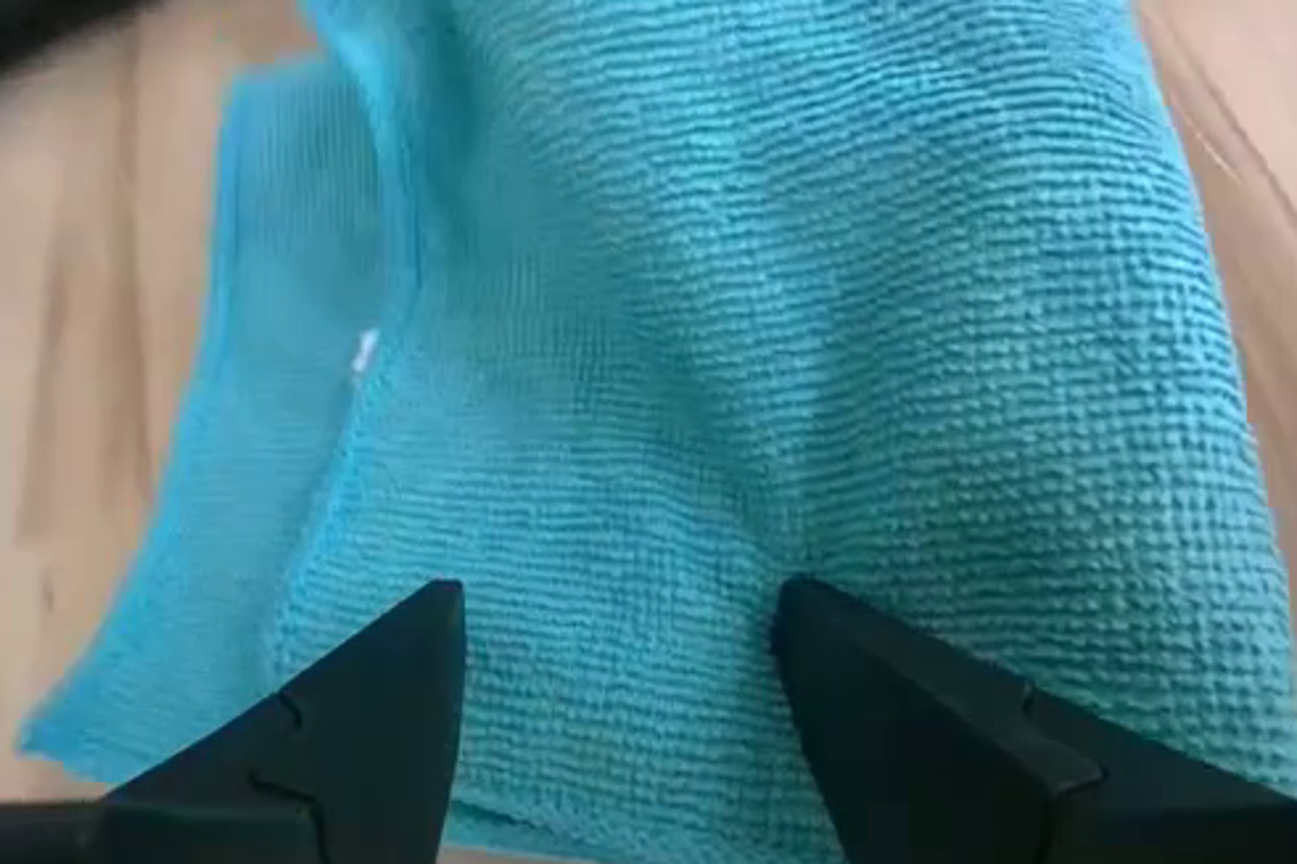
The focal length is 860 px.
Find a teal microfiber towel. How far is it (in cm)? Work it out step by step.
Position in the image: (719, 302)
Endpoints: (175, 450), (1253, 450)
Size in the image = 1253 − 175 = 1078 px
Real size ≈ 15.8 cm
Depth = focal length × real size ÷ size in the image = 860 × 15.8 ÷ 1078 = 12.6 cm
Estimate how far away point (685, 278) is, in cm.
11.9
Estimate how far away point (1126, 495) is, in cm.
8.6
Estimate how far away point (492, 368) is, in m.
0.140
